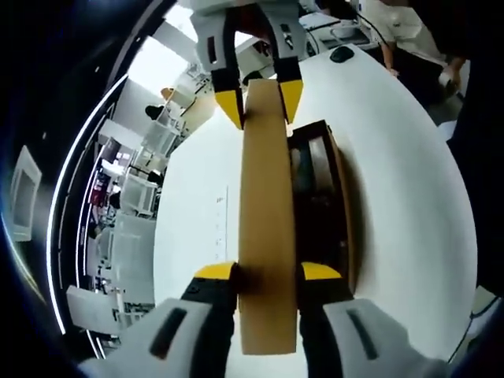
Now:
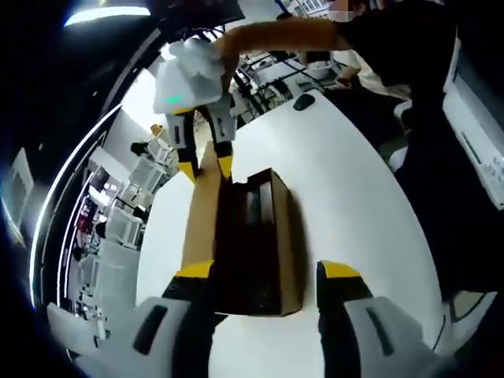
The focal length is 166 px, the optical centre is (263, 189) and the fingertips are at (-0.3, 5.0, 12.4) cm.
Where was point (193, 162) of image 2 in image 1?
[237, 93]
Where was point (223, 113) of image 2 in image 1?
[290, 19]
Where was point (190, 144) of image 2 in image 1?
[231, 64]
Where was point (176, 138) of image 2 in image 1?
[211, 56]
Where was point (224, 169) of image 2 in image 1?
[288, 103]
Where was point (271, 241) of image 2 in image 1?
[333, 208]
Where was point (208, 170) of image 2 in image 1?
[260, 112]
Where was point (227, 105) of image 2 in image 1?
[295, 12]
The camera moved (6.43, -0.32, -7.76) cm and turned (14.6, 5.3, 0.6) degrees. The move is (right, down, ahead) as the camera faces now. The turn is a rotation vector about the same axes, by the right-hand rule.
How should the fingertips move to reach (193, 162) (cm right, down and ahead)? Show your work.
Match in image 1: (237, 93)
Lens distortion: too large to triangulate
Estimated depth: about 23.1 cm
Right of the camera: about -10.5 cm
Down from the camera: about -4.1 cm
From the fingertips = (right, down, depth) - fingertips = (-10.5, -4.1, 23.1) - (-0.3, 5.0, 12.4) = (-10.2, -9.1, 10.7) cm
Would closing now pinch that exact spot? no
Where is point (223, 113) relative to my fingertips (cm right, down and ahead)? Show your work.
Match in image 1: (290, 19)
Lens distortion: too large to triangulate
Estimated depth: about 19.1 cm
Right of the camera: about -5.1 cm
Down from the camera: about -9.8 cm
From the fingertips = (right, down, depth) - fingertips = (-5.1, -9.8, 19.1) - (-0.3, 5.0, 12.4) = (-4.8, -14.8, 6.7) cm
Would closing now pinch that exact spot? no
